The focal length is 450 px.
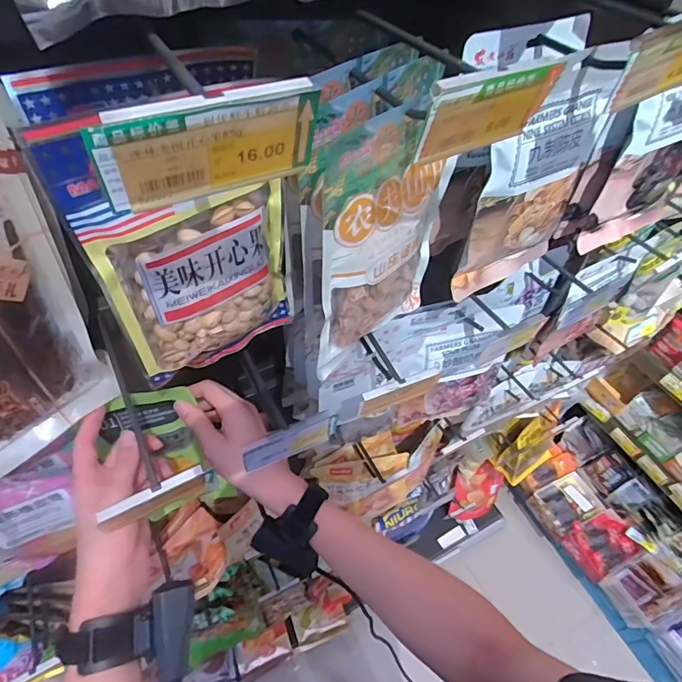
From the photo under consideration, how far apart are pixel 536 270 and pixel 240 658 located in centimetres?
125.1

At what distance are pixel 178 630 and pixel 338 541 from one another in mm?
153

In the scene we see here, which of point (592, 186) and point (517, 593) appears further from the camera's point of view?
point (517, 593)

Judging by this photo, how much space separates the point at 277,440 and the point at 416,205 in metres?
0.224

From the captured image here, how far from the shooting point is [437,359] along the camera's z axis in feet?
1.891

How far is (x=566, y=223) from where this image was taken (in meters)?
0.536

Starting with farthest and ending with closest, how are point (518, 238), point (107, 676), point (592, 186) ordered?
point (592, 186) → point (518, 238) → point (107, 676)

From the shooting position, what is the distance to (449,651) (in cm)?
38.3

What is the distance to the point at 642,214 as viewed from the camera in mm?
551

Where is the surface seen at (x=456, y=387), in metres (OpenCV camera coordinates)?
(0.158, 0.064, 0.620)

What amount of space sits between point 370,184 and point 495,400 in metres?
0.644

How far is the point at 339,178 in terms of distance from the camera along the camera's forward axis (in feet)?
0.907

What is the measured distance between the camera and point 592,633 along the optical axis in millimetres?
1572

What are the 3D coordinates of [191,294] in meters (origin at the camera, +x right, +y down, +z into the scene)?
(-0.105, -0.033, 0.318)

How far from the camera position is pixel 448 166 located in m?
0.381

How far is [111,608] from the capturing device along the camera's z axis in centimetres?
36.0

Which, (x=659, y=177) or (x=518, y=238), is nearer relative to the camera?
(x=518, y=238)

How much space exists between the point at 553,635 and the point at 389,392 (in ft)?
5.831

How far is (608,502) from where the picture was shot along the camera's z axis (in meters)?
1.547

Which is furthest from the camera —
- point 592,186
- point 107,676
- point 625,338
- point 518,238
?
point 625,338

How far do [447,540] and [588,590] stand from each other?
0.531 metres

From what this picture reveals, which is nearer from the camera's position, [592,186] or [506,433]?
[592,186]

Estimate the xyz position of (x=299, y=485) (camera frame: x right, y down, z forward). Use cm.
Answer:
(-4.2, 14.6, 45.6)
